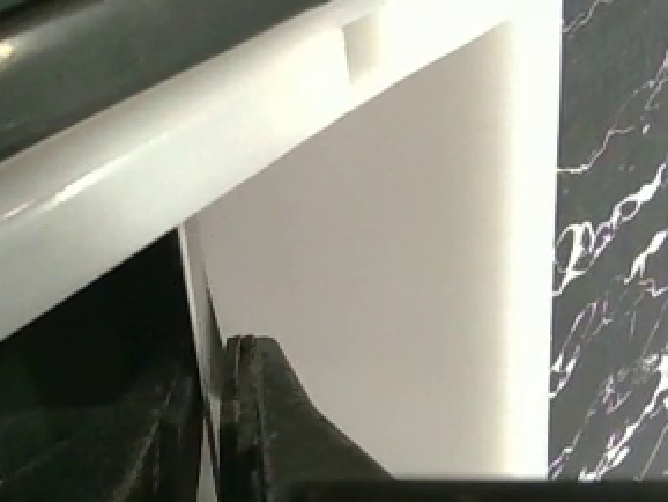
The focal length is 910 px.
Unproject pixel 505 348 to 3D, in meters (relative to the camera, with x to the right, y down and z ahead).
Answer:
(0.023, 0.013, 0.128)

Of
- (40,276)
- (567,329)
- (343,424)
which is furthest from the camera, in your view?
(567,329)

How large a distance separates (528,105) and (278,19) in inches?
1.70

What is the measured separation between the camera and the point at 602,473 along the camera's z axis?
1.420 feet

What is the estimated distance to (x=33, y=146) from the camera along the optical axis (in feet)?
0.210

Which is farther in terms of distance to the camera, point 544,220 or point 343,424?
point 343,424

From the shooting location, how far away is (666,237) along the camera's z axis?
397 millimetres

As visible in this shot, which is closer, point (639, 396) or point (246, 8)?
point (246, 8)

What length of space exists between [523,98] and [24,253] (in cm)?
6.6

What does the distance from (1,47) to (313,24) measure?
1.16 inches

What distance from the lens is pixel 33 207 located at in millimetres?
64

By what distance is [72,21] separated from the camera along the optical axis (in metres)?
0.062

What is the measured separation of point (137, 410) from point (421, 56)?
0.164ft

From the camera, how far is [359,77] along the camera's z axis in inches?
3.36

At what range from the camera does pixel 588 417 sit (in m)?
0.396

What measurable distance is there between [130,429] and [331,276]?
0.052 metres

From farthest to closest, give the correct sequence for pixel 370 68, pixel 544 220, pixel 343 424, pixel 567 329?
pixel 567 329, pixel 343 424, pixel 544 220, pixel 370 68

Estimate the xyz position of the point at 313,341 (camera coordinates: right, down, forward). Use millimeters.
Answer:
(-4, 15, 153)

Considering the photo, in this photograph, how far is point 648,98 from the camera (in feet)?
1.106

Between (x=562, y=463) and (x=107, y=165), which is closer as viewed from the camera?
(x=107, y=165)

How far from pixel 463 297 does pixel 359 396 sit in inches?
1.34

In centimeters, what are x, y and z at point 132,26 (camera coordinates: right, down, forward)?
(-1.5, -1.7, 6.6)

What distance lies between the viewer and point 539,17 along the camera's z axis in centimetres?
10.5
